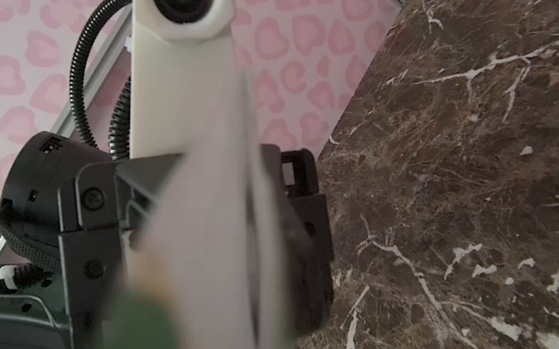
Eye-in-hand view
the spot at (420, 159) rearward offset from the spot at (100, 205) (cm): 33.9
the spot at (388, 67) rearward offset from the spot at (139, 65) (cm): 51.0
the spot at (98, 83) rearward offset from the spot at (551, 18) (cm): 19.7
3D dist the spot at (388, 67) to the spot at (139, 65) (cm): 57.4
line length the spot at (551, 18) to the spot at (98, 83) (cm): 61.3
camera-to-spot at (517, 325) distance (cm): 29.8
